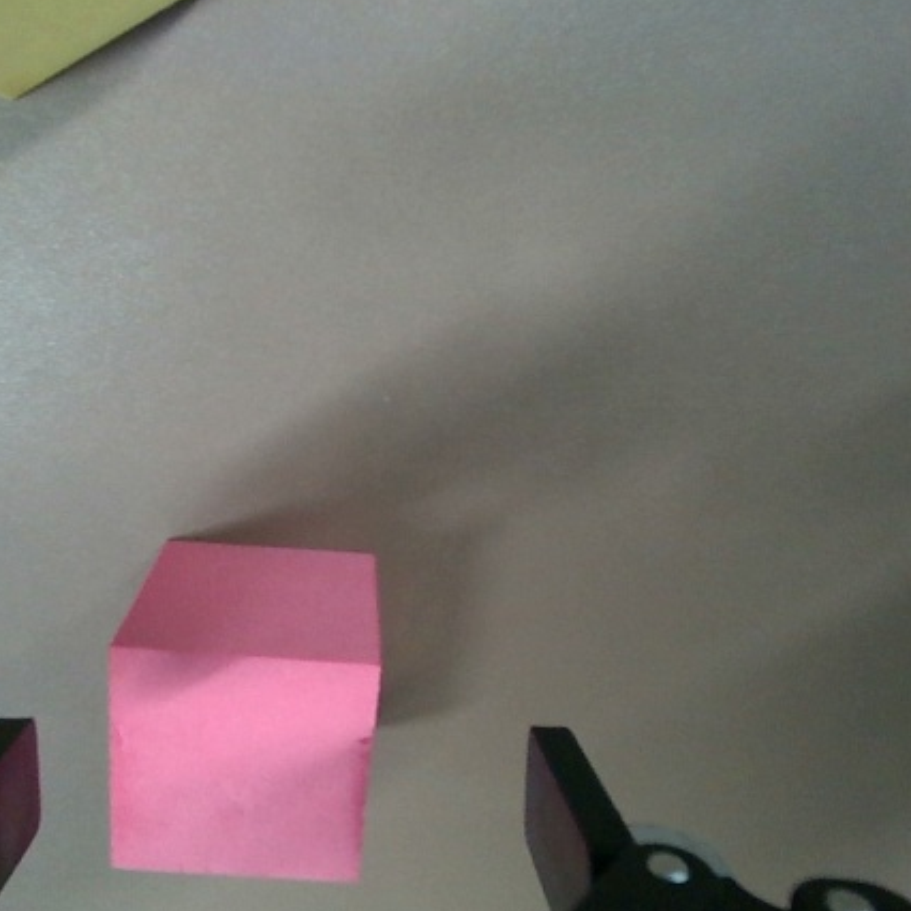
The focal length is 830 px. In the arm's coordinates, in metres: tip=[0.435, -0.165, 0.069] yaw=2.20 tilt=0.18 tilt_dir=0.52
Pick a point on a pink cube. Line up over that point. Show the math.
Pink cube: at (246, 649)
Spot straight below the gripper: (290, 713)
Offset right in the picture ≈ -0.009 m
Offset up in the picture ≈ 0.014 m
Picture right, in the arm's axes = (cos(yaw), sin(yaw)) = (cos(2.20), sin(2.20)) = (-0.589, 0.808)
Picture up, in the arm's axes = (-sin(yaw), cos(yaw)) = (-0.808, -0.589)
Move = offset right × picture right + offset up × picture up = -0.009 × (-0.589, 0.808) + 0.014 × (-0.808, -0.589) = (-0.006, -0.016) m
Goal = tip + move = (0.435, -0.165) + (-0.006, -0.016) = (0.429, -0.181) m
Length of the move = √((-0.006)² + (-0.016)²) = 0.017 m
Already lined up (within 0.02 m)? 0.017 < 0.02, so yes
